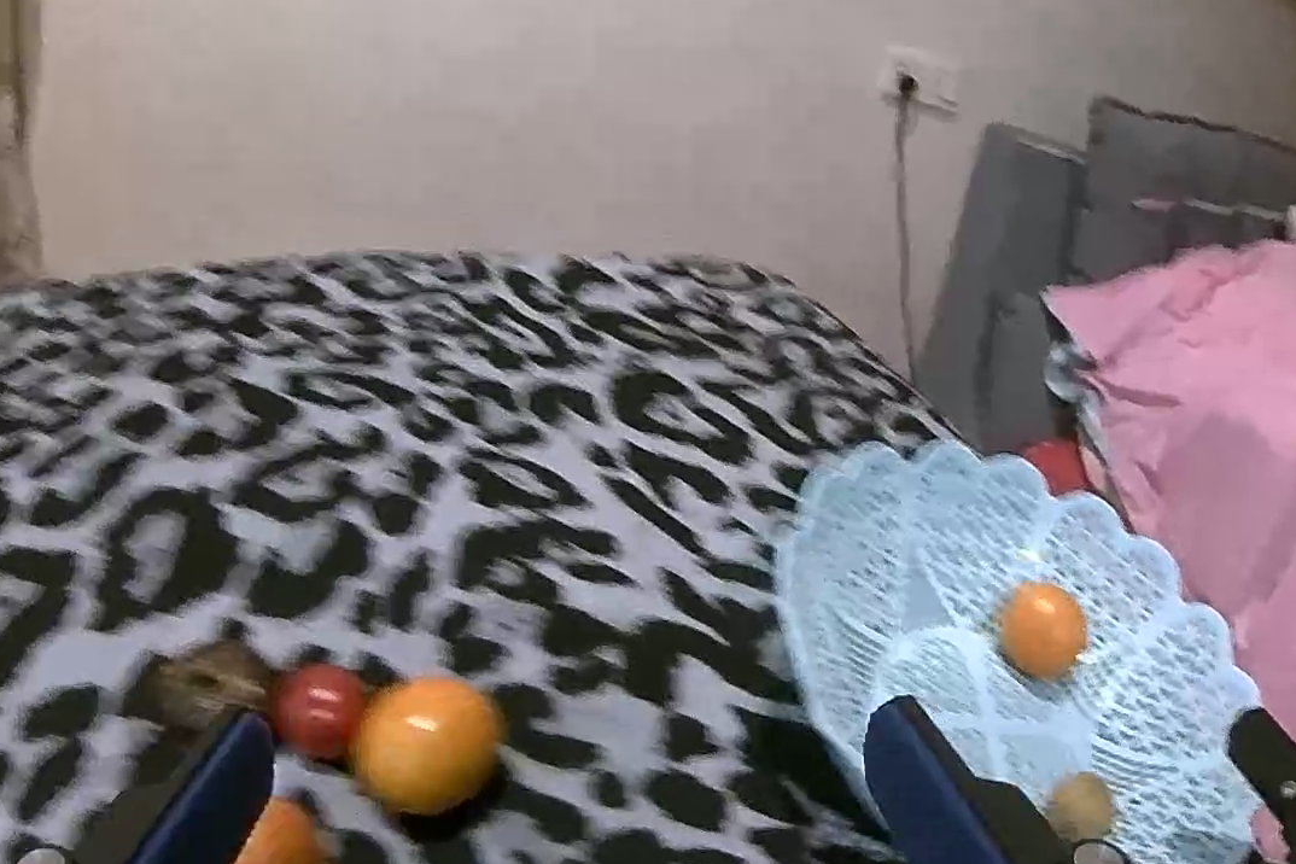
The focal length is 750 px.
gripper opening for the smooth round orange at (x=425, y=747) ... 4.0cm
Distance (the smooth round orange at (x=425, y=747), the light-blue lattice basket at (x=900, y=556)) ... 20.7cm
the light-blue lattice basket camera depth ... 28.9cm
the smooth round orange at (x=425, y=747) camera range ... 19.4cm
